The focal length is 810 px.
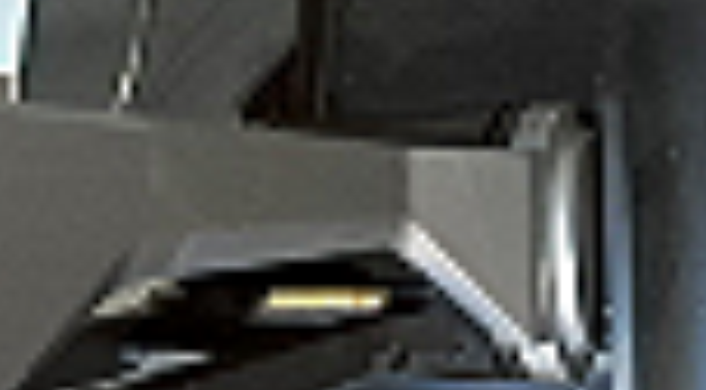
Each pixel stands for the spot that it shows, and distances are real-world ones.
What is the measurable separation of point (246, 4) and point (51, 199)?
40.2cm

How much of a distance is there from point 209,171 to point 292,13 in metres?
0.344

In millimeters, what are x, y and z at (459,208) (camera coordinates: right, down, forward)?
(37, 5, 279)

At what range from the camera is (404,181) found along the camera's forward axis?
0.256m

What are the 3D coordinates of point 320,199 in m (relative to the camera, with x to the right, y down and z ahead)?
(-0.008, 0.001, 0.216)

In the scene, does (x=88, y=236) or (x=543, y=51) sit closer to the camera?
(x=88, y=236)

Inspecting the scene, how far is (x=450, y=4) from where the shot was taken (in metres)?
0.486

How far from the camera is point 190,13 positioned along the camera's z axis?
54.5 centimetres

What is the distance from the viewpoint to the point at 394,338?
0.873ft

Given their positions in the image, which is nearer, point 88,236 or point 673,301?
point 88,236

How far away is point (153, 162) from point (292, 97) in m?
0.343

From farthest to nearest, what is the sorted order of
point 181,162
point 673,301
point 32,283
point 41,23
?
point 41,23
point 673,301
point 181,162
point 32,283

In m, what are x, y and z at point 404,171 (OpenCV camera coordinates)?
(0.017, -0.007, 0.256)

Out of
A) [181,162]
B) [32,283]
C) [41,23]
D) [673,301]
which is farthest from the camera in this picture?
[41,23]

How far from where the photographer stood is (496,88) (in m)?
0.460

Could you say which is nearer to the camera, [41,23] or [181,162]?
[181,162]

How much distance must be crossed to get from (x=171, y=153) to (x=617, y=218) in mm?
252

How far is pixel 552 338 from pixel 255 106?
0.246 meters

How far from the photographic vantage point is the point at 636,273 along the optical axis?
1.263ft

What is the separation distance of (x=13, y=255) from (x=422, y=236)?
0.486 feet

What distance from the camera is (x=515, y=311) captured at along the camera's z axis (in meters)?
0.304

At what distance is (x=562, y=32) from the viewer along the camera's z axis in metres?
0.448

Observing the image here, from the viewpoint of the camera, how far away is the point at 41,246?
13.9 cm
